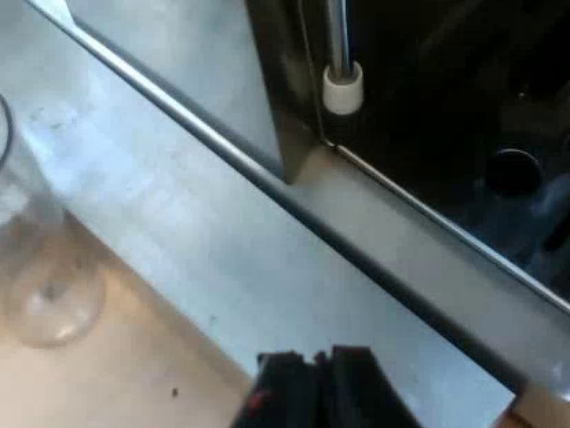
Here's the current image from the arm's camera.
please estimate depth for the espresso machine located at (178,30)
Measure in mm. Roughly 269 millimeters.
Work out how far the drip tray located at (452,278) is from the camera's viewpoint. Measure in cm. Depth: 26.8 centimeters.
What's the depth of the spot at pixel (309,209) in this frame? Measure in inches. Its depth is about 11.3 inches.
